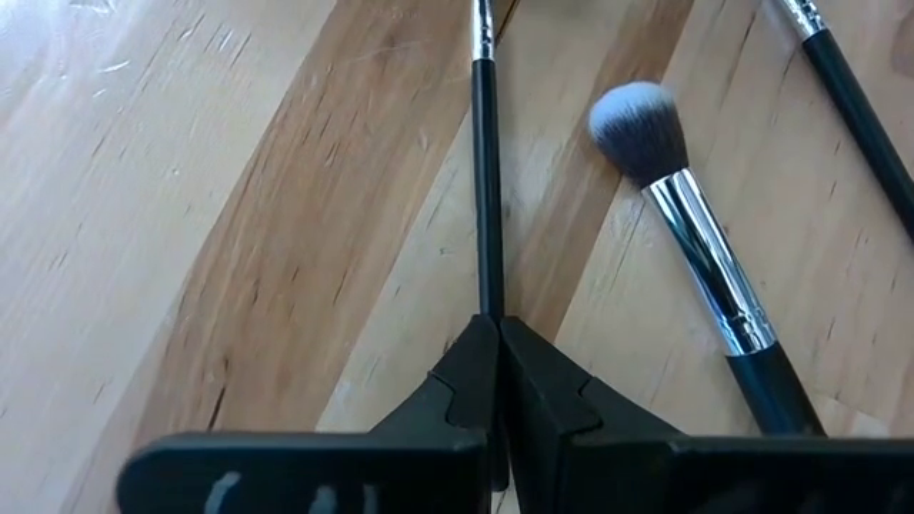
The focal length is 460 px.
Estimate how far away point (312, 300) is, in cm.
9.5
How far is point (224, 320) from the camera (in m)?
0.09
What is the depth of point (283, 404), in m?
0.09
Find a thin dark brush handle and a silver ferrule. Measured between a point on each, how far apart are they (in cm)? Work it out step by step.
Thin dark brush handle: pixel (776, 397), depth ≈ 9.0 cm
Silver ferrule: pixel (674, 193), depth ≈ 9.4 cm
Offset across the image ≈ 4.5 cm
Depth offset = 9.4 − 9.0 = 0.4 cm
Distance = √(offset across the image² + depth offset²) = √(4.5² + 0.4²) = 4.5 cm
